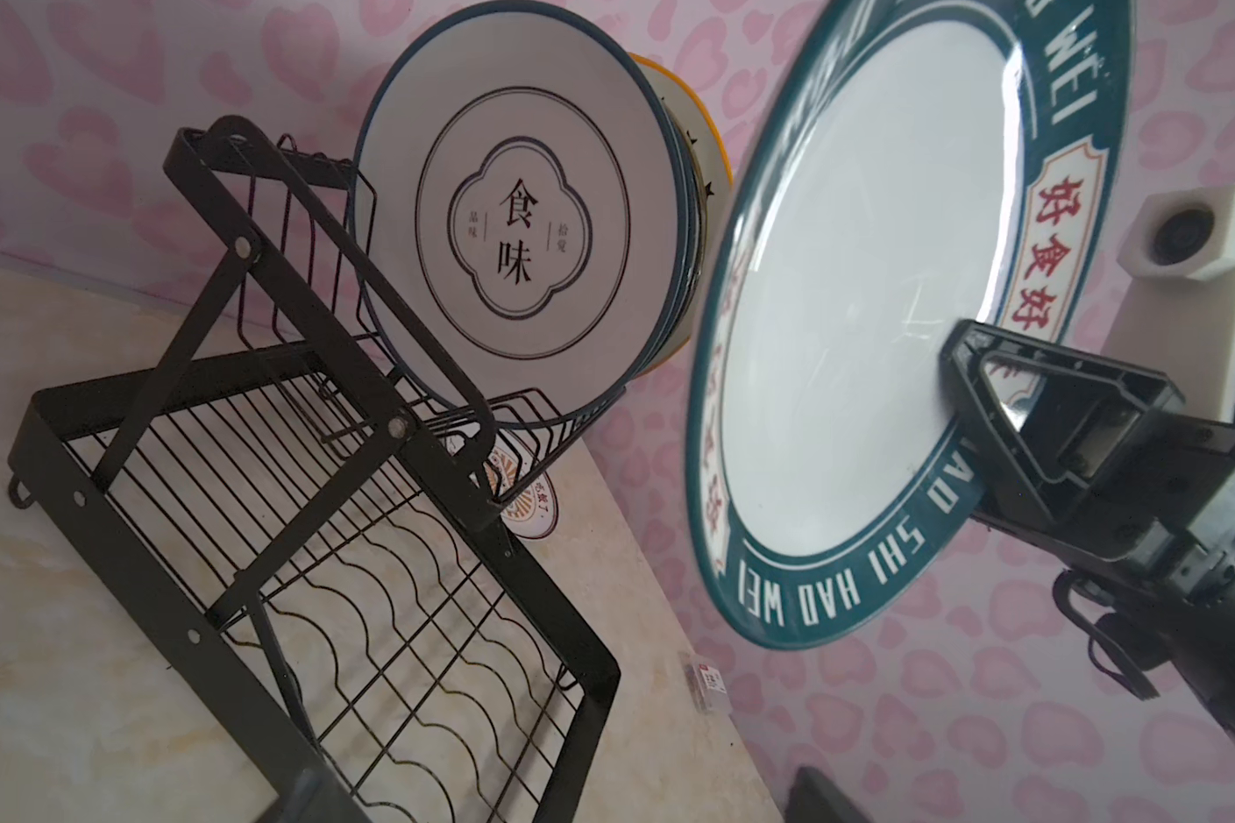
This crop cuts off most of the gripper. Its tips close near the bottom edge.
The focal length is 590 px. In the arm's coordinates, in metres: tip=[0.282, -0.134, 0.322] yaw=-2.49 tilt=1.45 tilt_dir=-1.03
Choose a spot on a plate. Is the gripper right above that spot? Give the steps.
Plate: pixel (522, 167)
Going straight down, the gripper lands: below the picture
Gap right in the picture ≈ -0.032 m
Gap up in the picture ≈ 0.300 m
Picture right, in the arm's axes = (cos(yaw), sin(yaw)) = (cos(-2.49), sin(-2.49)) = (-0.795, -0.606)
Picture up, in the arm's axes = (-sin(yaw), cos(yaw)) = (0.606, -0.795)
Move = gap right × picture right + gap up × picture up = -0.032 × (-0.795, -0.606) + 0.300 × (0.606, -0.795) = (0.207, -0.219) m
Target = tip + move = (0.282, -0.134) + (0.207, -0.219) = (0.489, -0.353) m
Distance to move = √(0.207² + (-0.219)²) = 0.301 m
Lined up (within 0.02 m)? 0.301 ≥ 0.02, so no
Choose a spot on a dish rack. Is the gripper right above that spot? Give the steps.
Dish rack: pixel (237, 511)
Going straight down, the gripper lands: below the picture
Gap right in the picture ≈ -0.047 m
Gap up in the picture ≈ 0.296 m
Picture right, in the arm's axes = (cos(yaw), sin(yaw)) = (cos(-2.49), sin(-2.49)) = (-0.795, -0.606)
Picture up, in the arm's axes = (-sin(yaw), cos(yaw)) = (0.606, -0.795)
Move = gap right × picture right + gap up × picture up = -0.047 × (-0.795, -0.606) + 0.296 × (0.606, -0.795) = (0.217, -0.207) m
Target = tip + move = (0.282, -0.134) + (0.217, -0.207) = (0.499, -0.341) m
Distance to move = √(0.217² + (-0.207)²) = 0.300 m
Lined up (within 0.02 m)? 0.300 ≥ 0.02, so no
